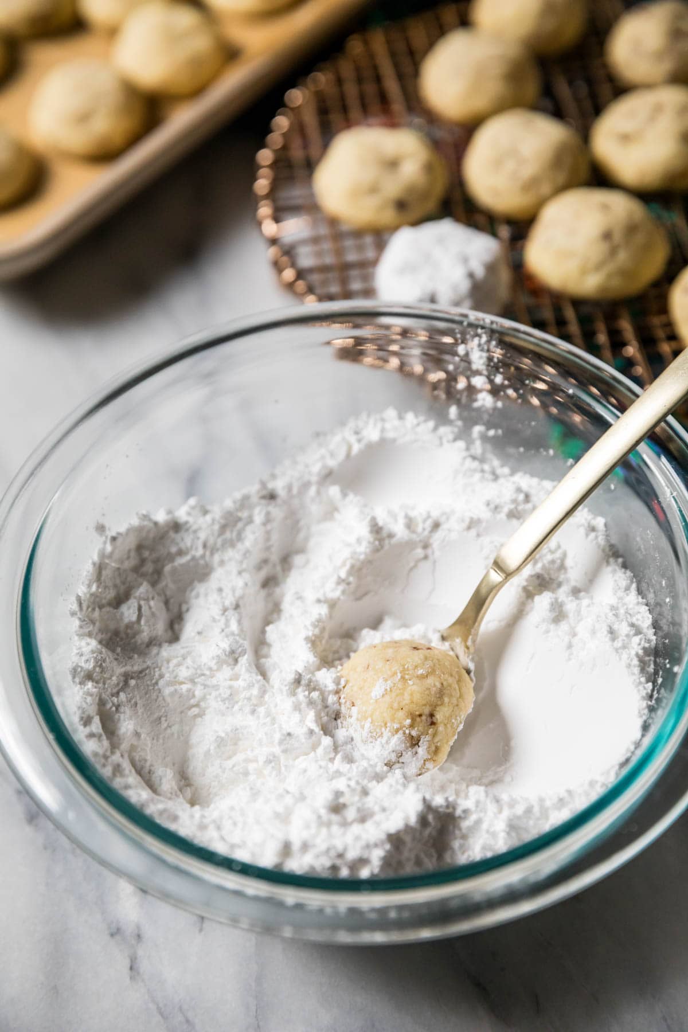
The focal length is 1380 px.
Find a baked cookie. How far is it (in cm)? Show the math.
Position in the image: (596, 245)
Edge pixels: (526, 239), (668, 250)
Apparent size = √((668 - 526)² + (250 - 239)²) = 142 px
True size ≈ 4.1 cm
Depth = focal length × true size / apparent size = 1380 × 4.1 / 142 = 39.8 cm
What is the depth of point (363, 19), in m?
0.471
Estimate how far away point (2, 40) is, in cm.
45.0
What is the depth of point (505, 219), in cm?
42.6
